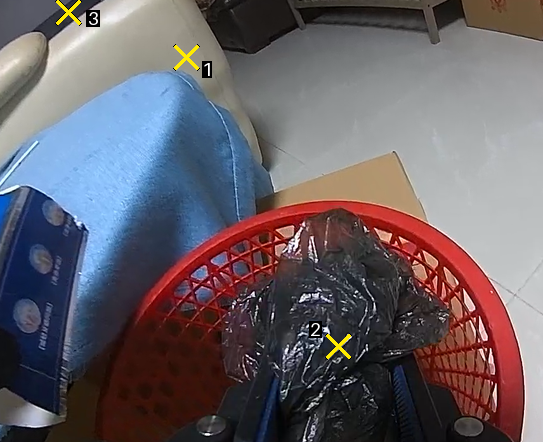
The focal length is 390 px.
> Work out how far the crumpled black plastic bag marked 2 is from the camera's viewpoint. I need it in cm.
9.9 centimeters
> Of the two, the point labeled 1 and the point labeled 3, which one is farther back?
The point labeled 3
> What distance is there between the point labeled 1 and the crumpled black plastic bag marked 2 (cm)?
94.6 centimeters
